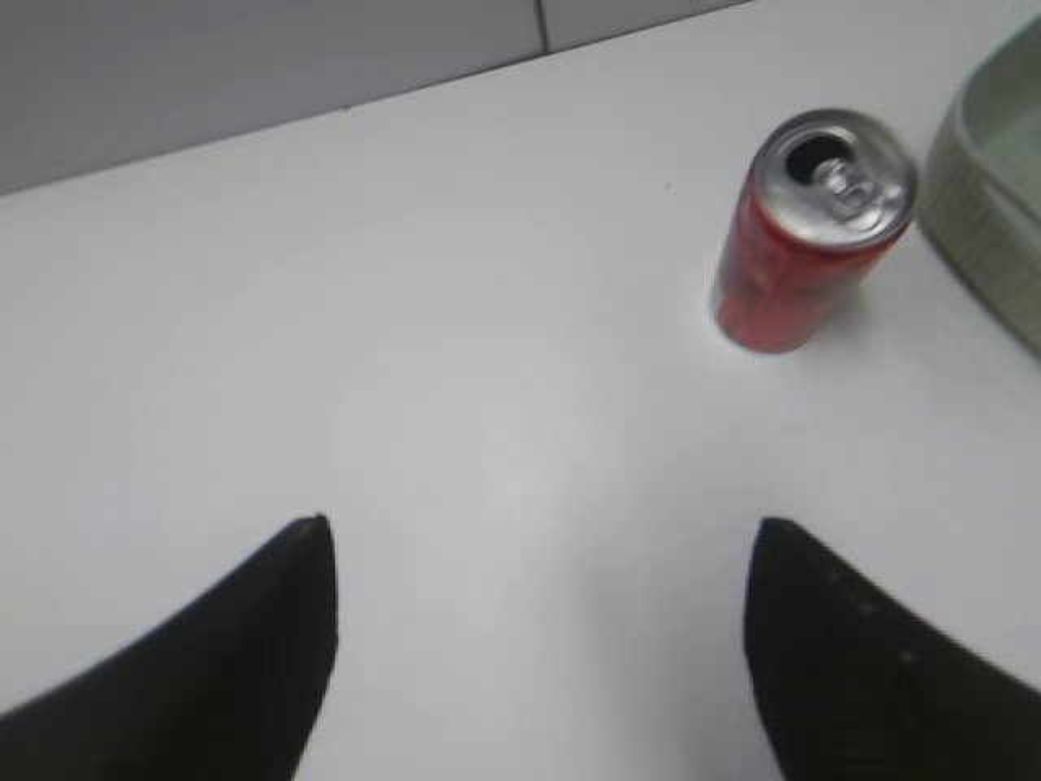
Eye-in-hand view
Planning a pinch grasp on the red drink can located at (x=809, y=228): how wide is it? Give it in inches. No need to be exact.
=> I'd estimate 2in.
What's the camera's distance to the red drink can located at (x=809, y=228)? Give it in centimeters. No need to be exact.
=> Its depth is about 27cm.
